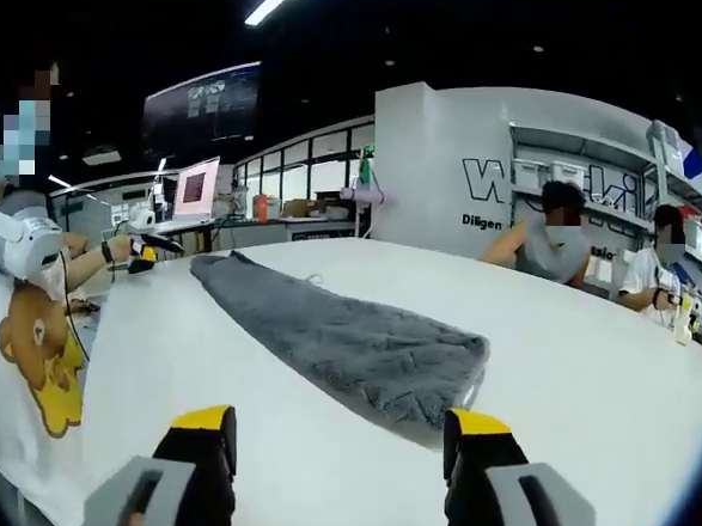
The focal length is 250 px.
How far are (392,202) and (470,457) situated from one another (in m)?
3.223

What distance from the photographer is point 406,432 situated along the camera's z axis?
0.174m

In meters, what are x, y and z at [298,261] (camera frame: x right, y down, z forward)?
(-0.169, -0.007, 0.797)

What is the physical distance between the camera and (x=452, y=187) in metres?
2.789

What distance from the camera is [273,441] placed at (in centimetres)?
15.7

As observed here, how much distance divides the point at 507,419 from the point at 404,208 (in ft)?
9.970

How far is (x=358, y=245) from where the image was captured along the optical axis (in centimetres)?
117.4

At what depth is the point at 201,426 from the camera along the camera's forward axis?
0.221 ft

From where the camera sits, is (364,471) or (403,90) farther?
(403,90)

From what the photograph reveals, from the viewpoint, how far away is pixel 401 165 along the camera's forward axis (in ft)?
9.769

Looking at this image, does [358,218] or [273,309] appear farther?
[358,218]

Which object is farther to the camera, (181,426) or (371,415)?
(371,415)

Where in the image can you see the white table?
(579,366)

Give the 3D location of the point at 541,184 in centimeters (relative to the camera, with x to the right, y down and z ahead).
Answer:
(163.8, -72.9, 164.5)

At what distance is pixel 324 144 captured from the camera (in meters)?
4.713

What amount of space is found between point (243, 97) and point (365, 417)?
104.0 centimetres

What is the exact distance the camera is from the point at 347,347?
27.5 centimetres

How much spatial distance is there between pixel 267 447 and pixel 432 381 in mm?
152
